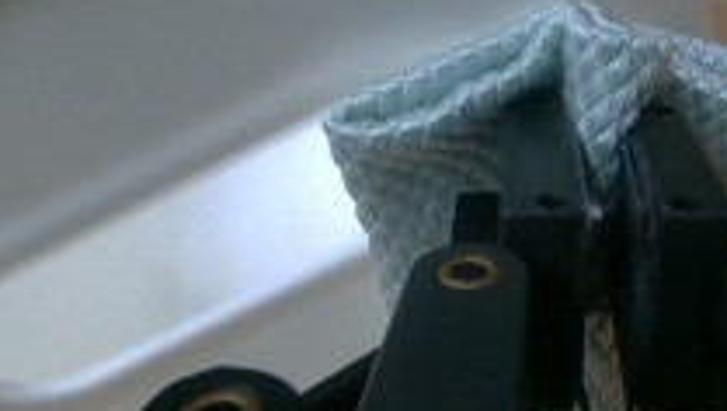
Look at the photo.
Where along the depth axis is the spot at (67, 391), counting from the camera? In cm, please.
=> 16.2cm
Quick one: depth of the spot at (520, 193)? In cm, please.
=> 7.8cm
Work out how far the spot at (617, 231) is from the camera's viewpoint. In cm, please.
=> 8.6cm
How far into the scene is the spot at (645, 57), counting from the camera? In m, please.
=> 0.091m
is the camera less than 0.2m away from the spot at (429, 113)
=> yes
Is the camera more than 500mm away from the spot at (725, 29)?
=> no
